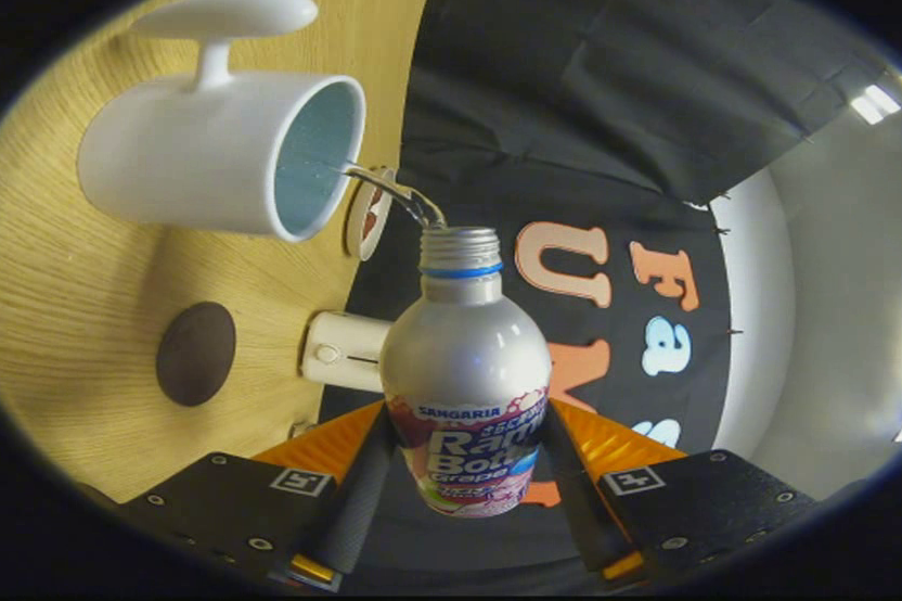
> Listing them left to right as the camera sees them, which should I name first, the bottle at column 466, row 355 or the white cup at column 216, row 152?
The white cup.
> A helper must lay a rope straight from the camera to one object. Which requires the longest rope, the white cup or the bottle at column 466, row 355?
The bottle.
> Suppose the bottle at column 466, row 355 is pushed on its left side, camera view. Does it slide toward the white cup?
No.
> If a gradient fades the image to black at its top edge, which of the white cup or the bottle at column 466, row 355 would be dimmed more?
The white cup.
